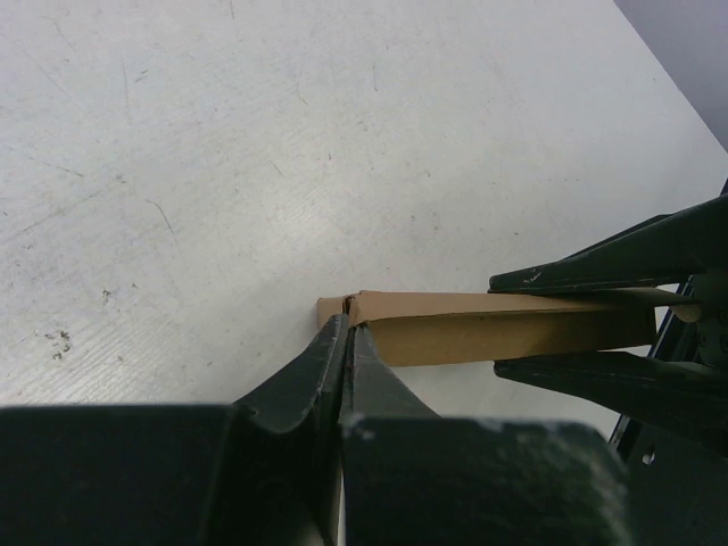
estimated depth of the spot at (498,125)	343 millimeters
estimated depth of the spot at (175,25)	245 millimeters
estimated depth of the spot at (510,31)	388 millimeters
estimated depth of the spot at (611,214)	376 millimeters
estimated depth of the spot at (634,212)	392 millimeters
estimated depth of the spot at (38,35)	211 millimeters
